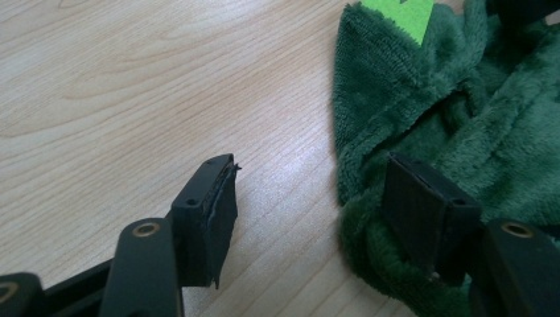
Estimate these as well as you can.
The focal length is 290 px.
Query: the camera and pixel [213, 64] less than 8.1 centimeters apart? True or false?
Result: False
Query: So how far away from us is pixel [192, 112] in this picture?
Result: 13.1 centimeters
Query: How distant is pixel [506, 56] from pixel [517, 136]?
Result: 6.4 centimeters
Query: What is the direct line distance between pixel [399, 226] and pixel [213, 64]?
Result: 11.1 centimeters
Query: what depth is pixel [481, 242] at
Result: 6.5 centimeters
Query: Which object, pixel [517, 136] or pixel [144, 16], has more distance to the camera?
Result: Pixel [144, 16]
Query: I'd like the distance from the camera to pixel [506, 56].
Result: 13.9 centimeters
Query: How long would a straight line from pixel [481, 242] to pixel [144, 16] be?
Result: 17.1 centimeters
